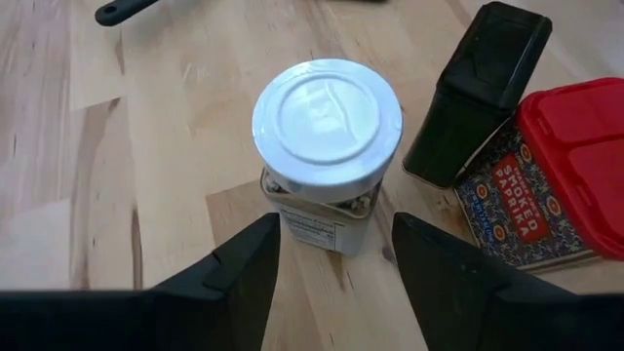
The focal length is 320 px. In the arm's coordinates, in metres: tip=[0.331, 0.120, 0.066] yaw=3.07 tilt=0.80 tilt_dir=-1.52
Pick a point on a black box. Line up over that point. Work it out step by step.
Black box: at (479, 88)
Going straight down, the gripper lands at: (349, 267)
Offset right in the picture: about 0.056 m
Offset up in the picture: about 0.057 m
Picture right, in the arm's axes = (cos(yaw), sin(yaw)) = (cos(3.07), sin(3.07)) = (-0.997, 0.072)
Picture up, in the arm's axes = (-sin(yaw), cos(yaw)) = (-0.072, -0.997)
Move = offset right * picture right + offset up * picture up = 0.056 * (-0.997, 0.072) + 0.057 * (-0.072, -0.997) = (-0.060, -0.053) m
Goal = tip + move = (0.331, 0.120) + (-0.060, -0.053) = (0.271, 0.067) m
Distance to move = sqrt((-0.060)^2 + (-0.053)^2) = 0.080 m
Lined up to begin with (within 0.02 m)? 0.080 >= 0.02, so no
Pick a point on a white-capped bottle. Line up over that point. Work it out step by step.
White-capped bottle: at (328, 115)
Going straight down, the gripper lands at: (349, 267)
Offset right in the picture: about -0.003 m
Offset up in the picture: about 0.026 m
Picture right, in the arm's axes = (cos(yaw), sin(yaw)) = (cos(3.07), sin(3.07)) = (-0.997, 0.072)
Picture up, in the arm's axes = (-sin(yaw), cos(yaw)) = (-0.072, -0.997)
Move = offset right * picture right + offset up * picture up = -0.003 * (-0.997, 0.072) + 0.026 * (-0.072, -0.997) = (0.001, -0.026) m
Goal = tip + move = (0.331, 0.120) + (0.001, -0.026) = (0.332, 0.094) m
Distance to move = sqrt(0.001^2 + (-0.026)^2) = 0.026 m
Lined up to begin with (within 0.02 m)? 0.026 >= 0.02, so no
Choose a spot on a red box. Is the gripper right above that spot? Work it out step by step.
Red box: at (556, 175)
Going straight down, the gripper lands at: (349, 267)
Offset right in the picture: about 0.076 m
Offset up in the picture: about 0.018 m
Picture right, in the arm's axes = (cos(yaw), sin(yaw)) = (cos(3.07), sin(3.07)) = (-0.997, 0.072)
Picture up, in the arm's axes = (-sin(yaw), cos(yaw)) = (-0.072, -0.997)
Move = offset right * picture right + offset up * picture up = 0.076 * (-0.997, 0.072) + 0.018 * (-0.072, -0.997) = (-0.077, -0.012) m
Goal = tip + move = (0.331, 0.120) + (-0.077, -0.012) = (0.254, 0.108) m
Distance to move = sqrt((-0.077)^2 + (-0.012)^2) = 0.078 m
Lined up (within 0.02 m)? 0.078 >= 0.02, so no
